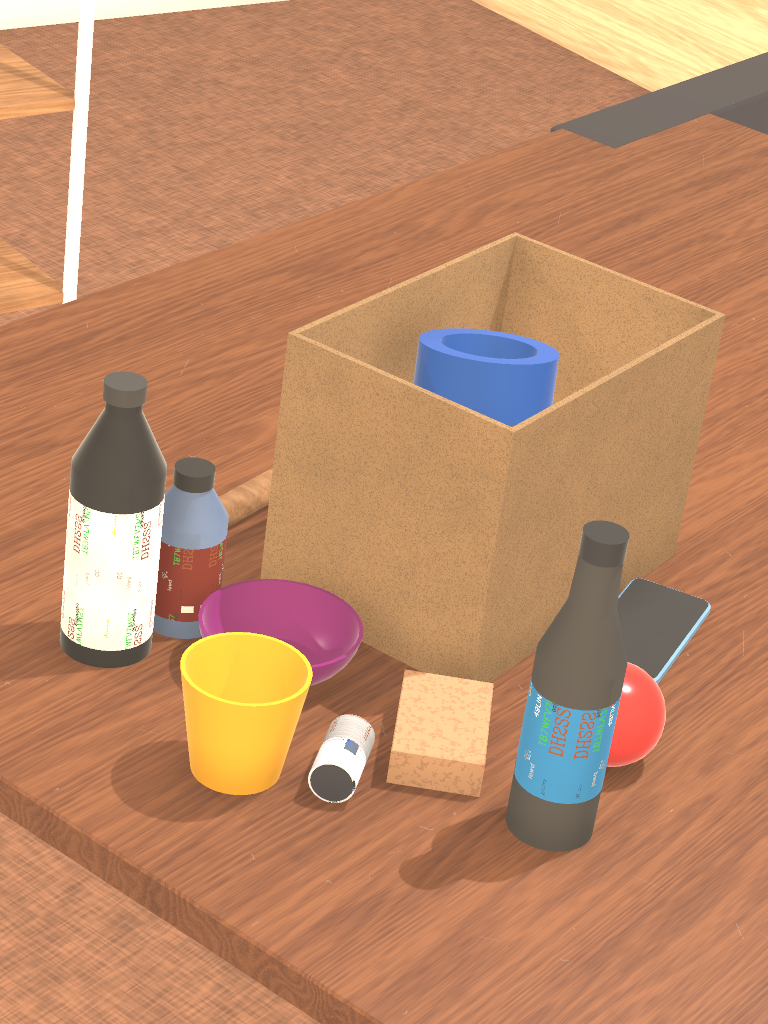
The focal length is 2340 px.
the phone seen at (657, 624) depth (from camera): 1.83 meters
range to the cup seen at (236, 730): 1.54 meters
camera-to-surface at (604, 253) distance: 2.49 meters
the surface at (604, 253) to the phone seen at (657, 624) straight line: 0.75 meters
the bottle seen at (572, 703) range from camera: 1.51 meters
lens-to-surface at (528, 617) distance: 1.75 meters
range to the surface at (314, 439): 1.73 meters
